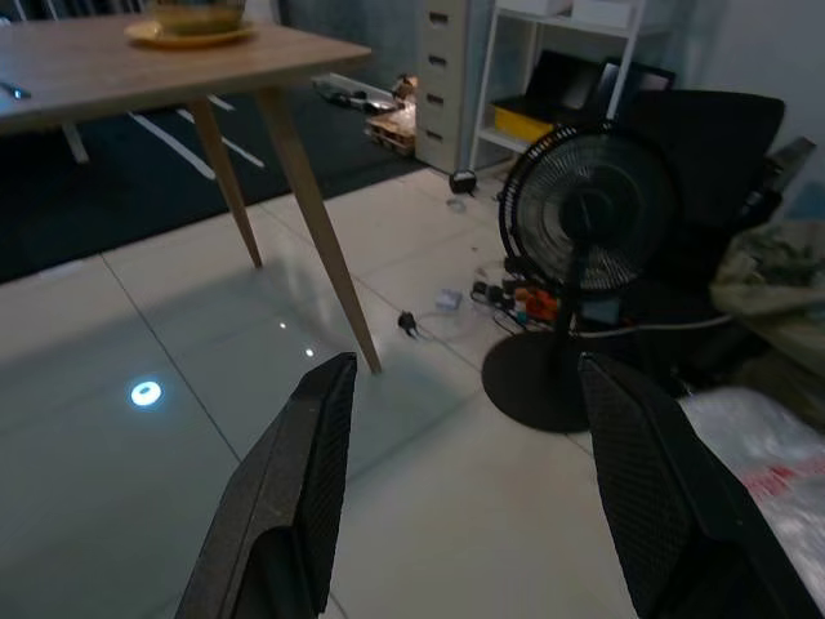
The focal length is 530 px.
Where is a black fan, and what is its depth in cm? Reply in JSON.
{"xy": [588, 206], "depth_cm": 92.8}
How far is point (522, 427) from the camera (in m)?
1.089
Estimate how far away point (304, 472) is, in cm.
7.5
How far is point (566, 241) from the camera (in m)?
0.976
